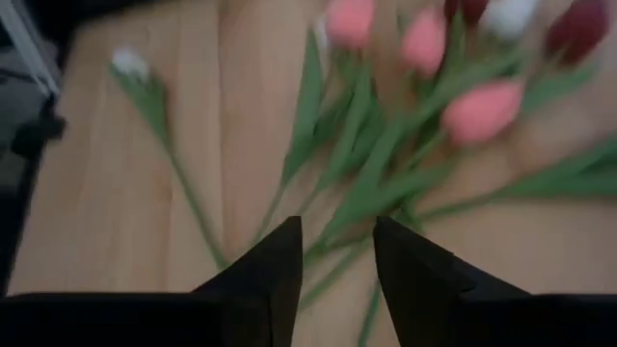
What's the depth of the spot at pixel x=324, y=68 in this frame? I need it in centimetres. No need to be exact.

about 28 cm

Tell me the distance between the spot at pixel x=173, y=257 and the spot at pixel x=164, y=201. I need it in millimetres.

about 49 mm

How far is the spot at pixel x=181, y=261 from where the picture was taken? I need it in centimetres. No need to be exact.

about 23 cm

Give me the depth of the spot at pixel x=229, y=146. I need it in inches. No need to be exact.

about 10 in

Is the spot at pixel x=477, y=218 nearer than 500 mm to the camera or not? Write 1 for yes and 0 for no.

1

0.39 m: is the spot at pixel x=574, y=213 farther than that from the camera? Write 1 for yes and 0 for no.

0

